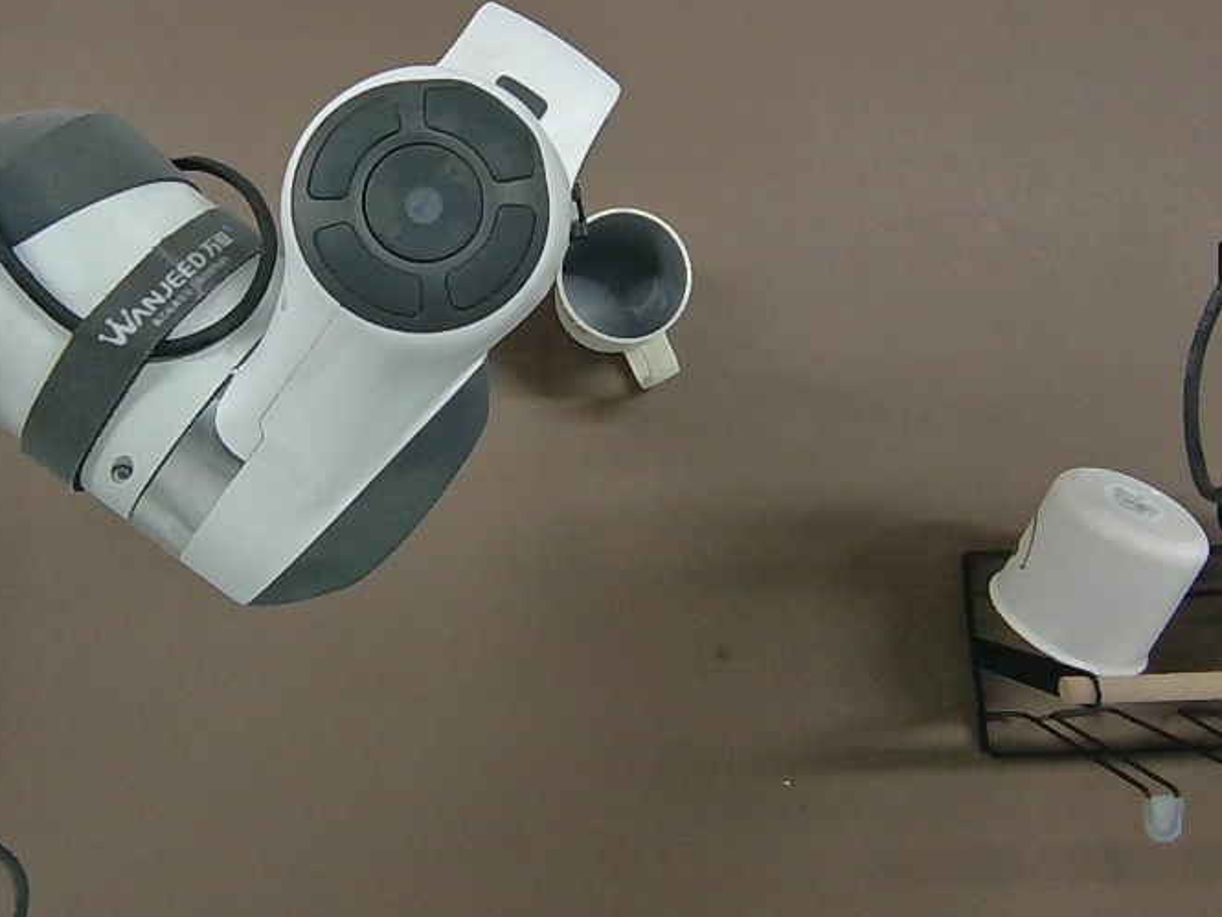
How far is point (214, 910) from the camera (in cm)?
81.5
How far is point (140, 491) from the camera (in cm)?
37.3
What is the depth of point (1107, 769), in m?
0.807
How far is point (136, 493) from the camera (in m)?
0.375
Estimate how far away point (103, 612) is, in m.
0.839
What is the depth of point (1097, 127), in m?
0.875
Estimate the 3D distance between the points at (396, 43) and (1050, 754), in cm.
64.7
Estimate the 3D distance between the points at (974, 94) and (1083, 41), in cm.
8.6
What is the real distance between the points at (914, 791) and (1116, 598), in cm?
21.0
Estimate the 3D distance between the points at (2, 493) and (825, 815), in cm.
58.2
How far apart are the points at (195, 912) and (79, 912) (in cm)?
7.5
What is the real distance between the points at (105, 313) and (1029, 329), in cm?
68.8
